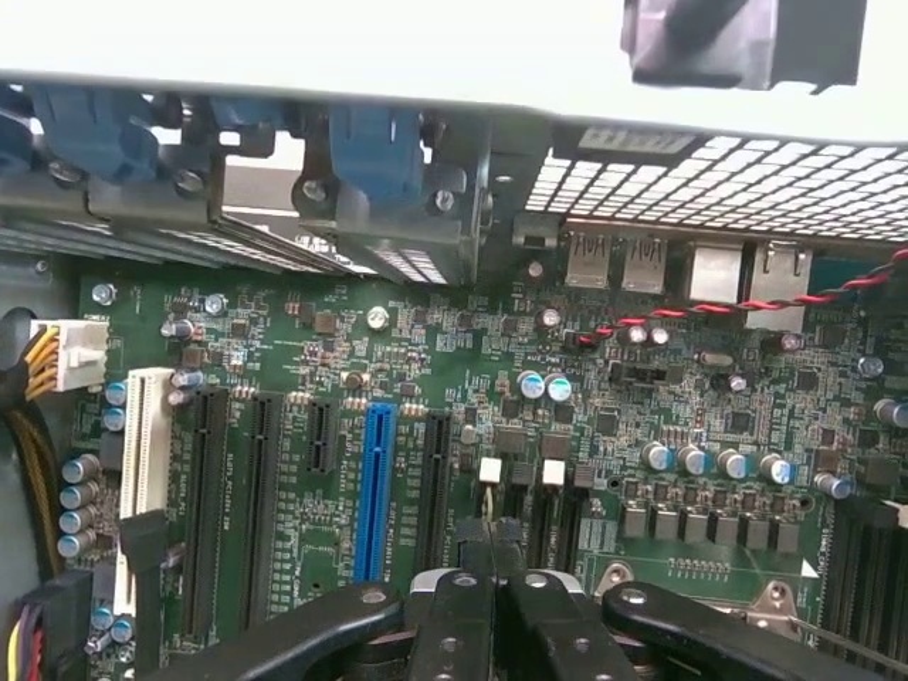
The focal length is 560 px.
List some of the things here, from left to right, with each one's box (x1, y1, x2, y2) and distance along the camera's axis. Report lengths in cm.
1. blue plastic latch: [28, 85, 159, 184]; 7.6 cm
2. white power connector: [30, 319, 109, 392]; 18.8 cm
3. cylindrical capacitor: [57, 529, 96, 559]; 19.8 cm
4. cylindrical capacitor: [58, 505, 98, 533]; 19.8 cm
5. cylindrical capacitor: [60, 481, 99, 511]; 19.7 cm
6. cylindrical capacitor: [61, 454, 101, 484]; 19.8 cm
7. white PCI slot: [114, 367, 173, 616]; 18.9 cm
8. black expansion slot: [182, 386, 230, 636]; 19.7 cm
9. black expansion slot: [240, 392, 284, 630]; 19.2 cm
10. black expansion slot: [305, 399, 338, 474]; 19.3 cm
11. blue plastic latch: [329, 105, 423, 204]; 7.4 cm
12. blue expansion slot: [353, 403, 396, 582]; 19.2 cm
13. black expansion slot: [414, 411, 451, 573]; 19.5 cm
14. cylindrical capacitor: [516, 370, 546, 400]; 18.8 cm
15. cylindrical capacitor: [641, 441, 671, 472]; 18.7 cm
16. cylindrical capacitor: [678, 445, 707, 475]; 18.7 cm
17. cylindrical capacitor: [716, 448, 748, 480]; 18.6 cm
18. cylindrical capacitor: [759, 454, 793, 485]; 18.6 cm
19. cylindrical capacitor: [814, 472, 854, 499]; 18.6 cm
20. cylindrical capacitor: [874, 399, 908, 428]; 18.6 cm

